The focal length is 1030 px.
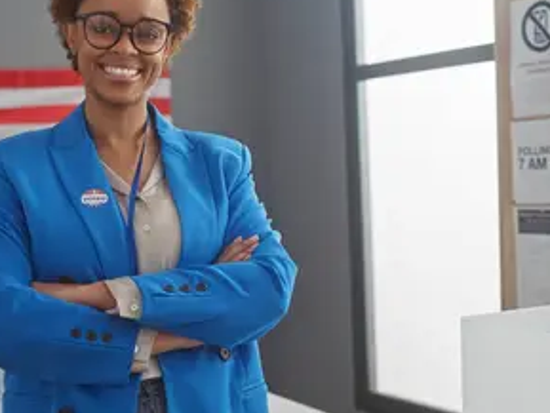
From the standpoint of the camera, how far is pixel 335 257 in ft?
13.1

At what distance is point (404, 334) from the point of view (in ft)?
12.5

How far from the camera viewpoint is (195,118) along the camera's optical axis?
4212mm

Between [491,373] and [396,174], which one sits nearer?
[491,373]

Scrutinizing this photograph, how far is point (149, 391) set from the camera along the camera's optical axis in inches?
65.5

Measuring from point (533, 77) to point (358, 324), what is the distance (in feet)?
4.34

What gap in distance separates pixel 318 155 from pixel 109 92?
2.35 meters

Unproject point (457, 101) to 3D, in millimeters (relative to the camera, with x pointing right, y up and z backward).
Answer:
(606, 349, -3530)

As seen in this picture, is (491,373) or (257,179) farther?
(257,179)

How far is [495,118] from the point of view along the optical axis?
10.6 ft

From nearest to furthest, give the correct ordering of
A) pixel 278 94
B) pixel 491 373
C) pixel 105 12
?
pixel 491 373
pixel 105 12
pixel 278 94

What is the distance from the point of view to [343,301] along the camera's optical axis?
3952mm

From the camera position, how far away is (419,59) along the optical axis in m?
3.62

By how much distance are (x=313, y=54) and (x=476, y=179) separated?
92cm

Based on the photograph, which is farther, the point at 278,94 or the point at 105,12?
the point at 278,94

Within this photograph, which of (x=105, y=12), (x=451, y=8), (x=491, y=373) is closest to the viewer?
(x=491, y=373)

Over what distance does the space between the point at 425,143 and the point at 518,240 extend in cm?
78

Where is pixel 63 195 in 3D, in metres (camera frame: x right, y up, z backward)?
(-0.35, 0.02, -1.67)

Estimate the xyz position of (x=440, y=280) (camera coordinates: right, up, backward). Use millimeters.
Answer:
(573, -259, -3660)

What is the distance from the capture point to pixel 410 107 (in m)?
3.74

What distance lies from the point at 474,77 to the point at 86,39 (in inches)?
78.2

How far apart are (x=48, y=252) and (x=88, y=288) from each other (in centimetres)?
9

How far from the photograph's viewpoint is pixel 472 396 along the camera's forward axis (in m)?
1.45
